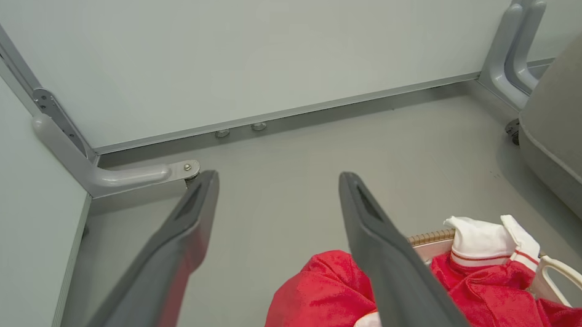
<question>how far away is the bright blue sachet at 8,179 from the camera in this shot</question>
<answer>The camera can't see the bright blue sachet from here.</answer>
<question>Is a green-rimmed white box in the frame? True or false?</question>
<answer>False.</answer>
<question>Find the grey floor. Give the pixel, then the depth in inches.</question>
<answer>275,136, 30.8 inches</answer>
